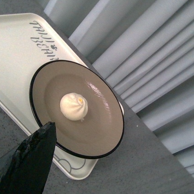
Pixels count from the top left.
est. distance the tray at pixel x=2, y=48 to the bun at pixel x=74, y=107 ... 198 millimetres
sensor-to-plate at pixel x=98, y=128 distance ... 372 millimetres
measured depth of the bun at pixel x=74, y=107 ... 327 millimetres
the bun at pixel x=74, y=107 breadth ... 51 millimetres
